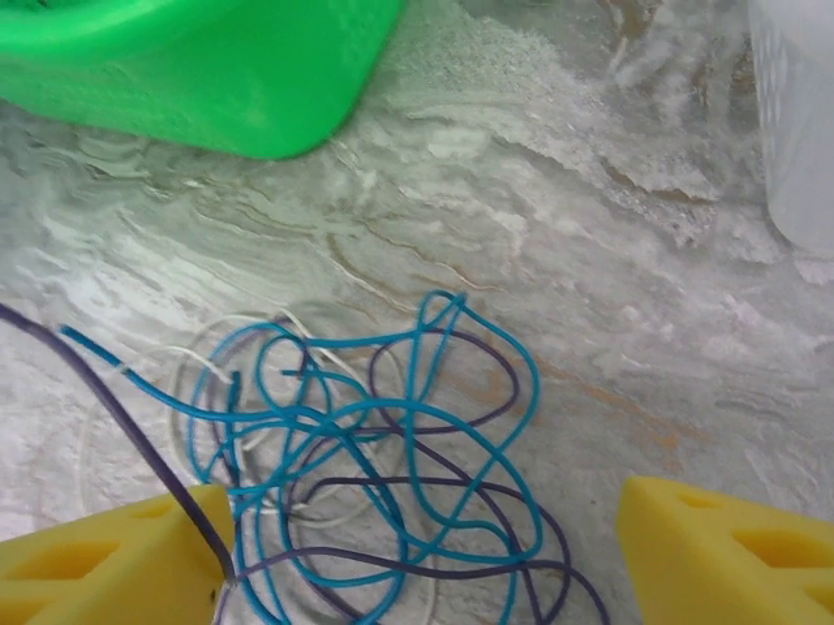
### What's the lateral misalignment of the green basket seen at x=258, y=78 relative to the jaws? A rough figure will do.
left 52 mm

### How far sideways must you move the gripper to be aligned with the white basket seen at x=791, y=31? A rough figure will do.
right 126 mm

### How far is the white basket seen at x=791, y=31 from the tool's pointing line, up or down, in the wrist camera image? A rough figure will do.
up 85 mm

### How far forward, along the gripper's axis, is the green basket seen at x=258, y=78 from the tips of the jaws? A rough figure will do.
109 mm

### Would a 87 mm advance of the TCP along its approach vector fall short of the white basket seen at x=791, y=31? True or false?
true

